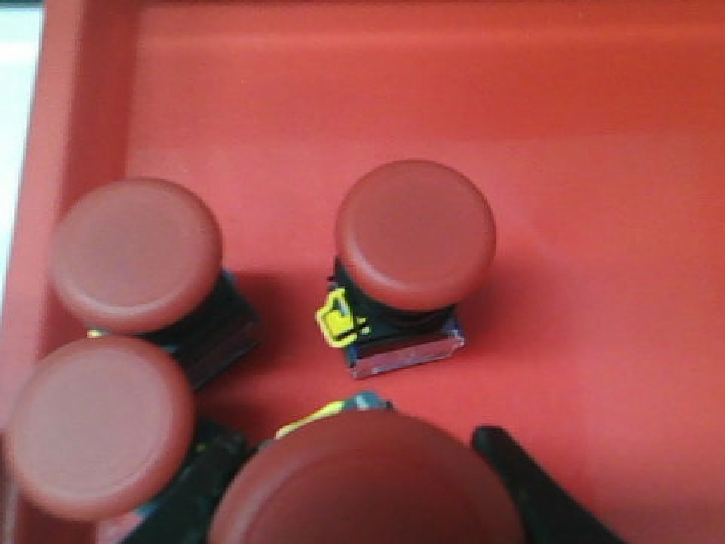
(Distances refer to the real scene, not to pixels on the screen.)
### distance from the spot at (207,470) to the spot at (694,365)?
About 19.5 cm.

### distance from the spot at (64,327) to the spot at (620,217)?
About 18.8 cm.

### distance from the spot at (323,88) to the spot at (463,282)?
About 13.6 cm.

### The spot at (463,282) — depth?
It's 17.1 cm away.

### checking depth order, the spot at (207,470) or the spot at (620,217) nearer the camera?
The spot at (207,470) is closer.

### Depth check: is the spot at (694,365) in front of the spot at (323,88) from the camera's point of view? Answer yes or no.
yes

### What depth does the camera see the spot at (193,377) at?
21.4 cm.

